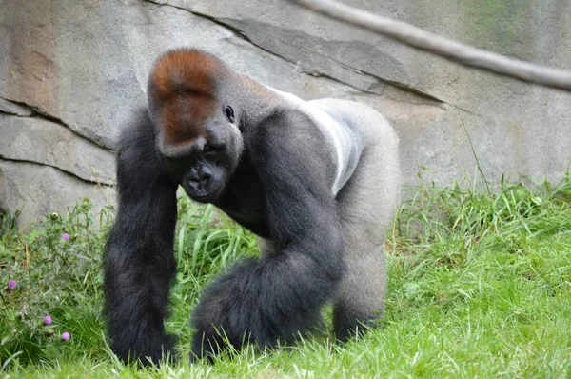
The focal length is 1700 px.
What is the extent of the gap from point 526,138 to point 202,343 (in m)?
5.31

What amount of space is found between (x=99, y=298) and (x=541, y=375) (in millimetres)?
4468

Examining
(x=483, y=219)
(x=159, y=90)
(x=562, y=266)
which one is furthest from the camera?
(x=483, y=219)

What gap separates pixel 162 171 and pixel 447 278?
7.84 ft

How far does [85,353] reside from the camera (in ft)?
26.7

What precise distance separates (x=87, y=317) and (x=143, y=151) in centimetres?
190

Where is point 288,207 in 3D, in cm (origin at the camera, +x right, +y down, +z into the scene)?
(1, 7, 713)

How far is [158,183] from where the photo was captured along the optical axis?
7672 mm

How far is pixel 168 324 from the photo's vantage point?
30.6 feet

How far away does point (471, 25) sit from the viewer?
1155cm

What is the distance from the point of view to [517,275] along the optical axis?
9211 mm

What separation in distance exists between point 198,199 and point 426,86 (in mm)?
4894

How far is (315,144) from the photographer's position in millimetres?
7598

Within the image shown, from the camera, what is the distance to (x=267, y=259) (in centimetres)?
729

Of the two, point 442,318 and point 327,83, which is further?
point 327,83

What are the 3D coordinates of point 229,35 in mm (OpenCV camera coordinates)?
(-383, -1056, 11672)

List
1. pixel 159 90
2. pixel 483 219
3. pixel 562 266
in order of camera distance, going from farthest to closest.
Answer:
1. pixel 483 219
2. pixel 562 266
3. pixel 159 90

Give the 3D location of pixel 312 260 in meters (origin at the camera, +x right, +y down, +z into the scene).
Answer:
(0.11, 0.30, 7.16)

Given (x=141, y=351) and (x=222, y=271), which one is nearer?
(x=141, y=351)

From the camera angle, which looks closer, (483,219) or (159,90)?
(159,90)

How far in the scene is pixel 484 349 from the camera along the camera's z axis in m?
6.36

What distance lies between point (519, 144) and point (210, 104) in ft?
17.1

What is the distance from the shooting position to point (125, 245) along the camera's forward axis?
7621mm
